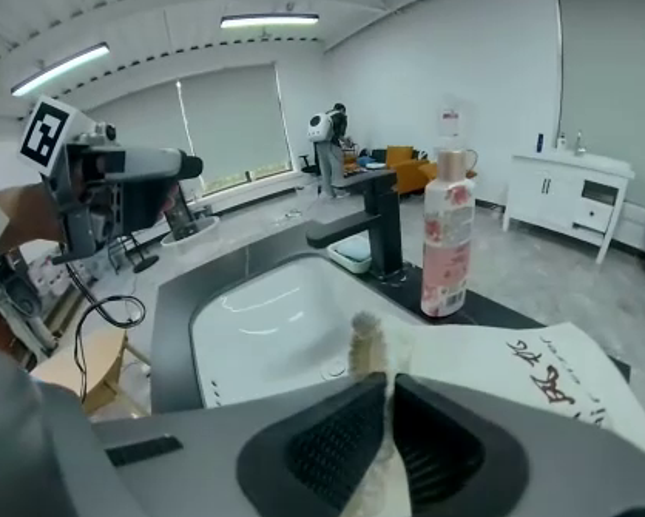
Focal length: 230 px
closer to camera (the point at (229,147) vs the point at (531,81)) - The point at (531,81).
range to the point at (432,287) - 0.27m.
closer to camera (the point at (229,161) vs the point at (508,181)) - The point at (508,181).
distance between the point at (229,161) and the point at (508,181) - 4.47m.
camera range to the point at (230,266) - 0.60m.
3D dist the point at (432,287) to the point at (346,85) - 4.76m.
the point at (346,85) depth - 3.78m.
